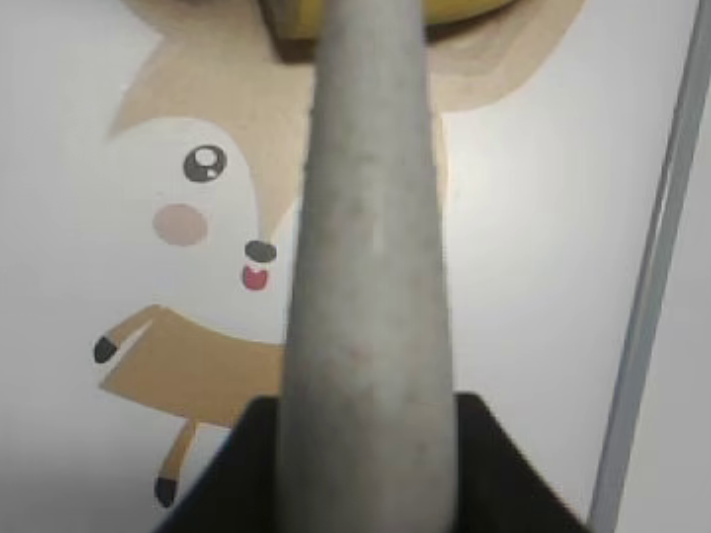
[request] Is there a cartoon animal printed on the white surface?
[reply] Yes, there's a cartoon animal printed on it.
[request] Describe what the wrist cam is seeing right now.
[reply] A blurry, pale grey rod-like object fills the middle of the view over a white surface printed with a cartoon animal, with something yellow at the top edge.
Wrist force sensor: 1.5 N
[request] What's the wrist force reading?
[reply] 1.5 N
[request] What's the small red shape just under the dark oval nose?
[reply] It's the cartoon animal's mouth.
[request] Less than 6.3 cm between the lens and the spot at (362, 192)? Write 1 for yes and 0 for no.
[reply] 0
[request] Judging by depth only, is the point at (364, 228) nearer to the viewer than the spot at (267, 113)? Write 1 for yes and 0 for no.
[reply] 1
